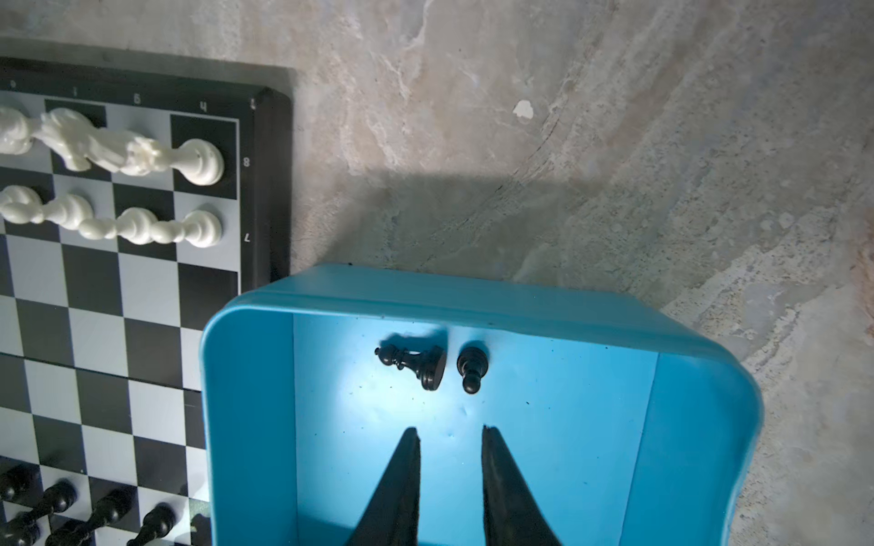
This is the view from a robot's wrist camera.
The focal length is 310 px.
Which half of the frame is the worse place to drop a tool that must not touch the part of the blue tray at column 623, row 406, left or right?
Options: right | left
right
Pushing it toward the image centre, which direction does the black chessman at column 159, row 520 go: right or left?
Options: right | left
right
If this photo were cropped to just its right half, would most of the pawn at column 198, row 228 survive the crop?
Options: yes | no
no
